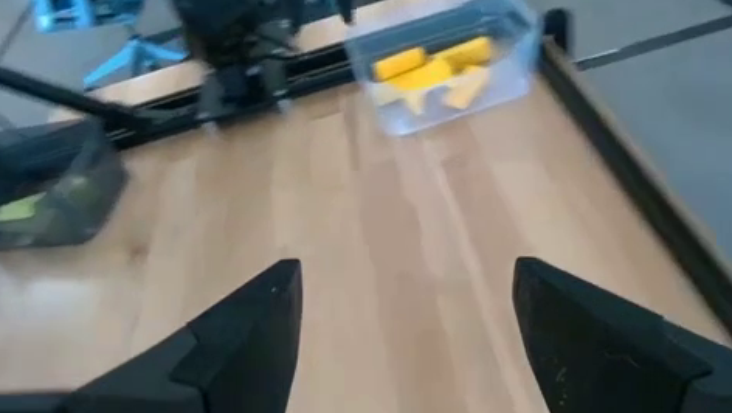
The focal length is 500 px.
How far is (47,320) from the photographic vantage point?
1.722ft

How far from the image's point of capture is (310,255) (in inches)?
19.68

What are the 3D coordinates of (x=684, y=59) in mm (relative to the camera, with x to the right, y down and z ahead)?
(1097, -505, 1726)

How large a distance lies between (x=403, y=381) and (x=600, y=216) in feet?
0.742

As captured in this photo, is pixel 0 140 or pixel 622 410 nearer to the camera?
pixel 622 410

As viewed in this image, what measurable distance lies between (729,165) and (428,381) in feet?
4.634

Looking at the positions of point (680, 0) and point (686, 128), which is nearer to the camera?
point (686, 128)

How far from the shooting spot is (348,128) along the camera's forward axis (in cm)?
61.6

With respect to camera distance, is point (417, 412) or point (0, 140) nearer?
point (417, 412)

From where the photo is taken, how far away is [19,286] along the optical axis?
22.44 inches

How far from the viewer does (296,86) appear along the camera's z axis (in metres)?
0.675

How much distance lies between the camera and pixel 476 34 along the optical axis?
2.098 feet

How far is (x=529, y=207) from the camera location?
47.6 centimetres

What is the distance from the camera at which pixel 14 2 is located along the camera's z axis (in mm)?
3334

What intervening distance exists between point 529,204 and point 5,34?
3.632 metres

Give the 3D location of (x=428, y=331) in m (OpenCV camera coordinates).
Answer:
(0.052, 0.102, 0.419)

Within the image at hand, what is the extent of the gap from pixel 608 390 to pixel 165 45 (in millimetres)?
2570

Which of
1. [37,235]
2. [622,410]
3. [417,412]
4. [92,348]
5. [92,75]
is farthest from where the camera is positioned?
[92,75]

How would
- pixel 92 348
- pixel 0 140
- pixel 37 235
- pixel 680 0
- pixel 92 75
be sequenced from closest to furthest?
pixel 92 348 → pixel 37 235 → pixel 0 140 → pixel 680 0 → pixel 92 75

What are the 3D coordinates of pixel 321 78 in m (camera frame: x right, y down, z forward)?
(-0.059, -0.170, 0.673)

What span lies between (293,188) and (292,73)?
212 millimetres

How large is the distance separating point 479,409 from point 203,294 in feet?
0.926

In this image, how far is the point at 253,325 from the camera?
76 mm
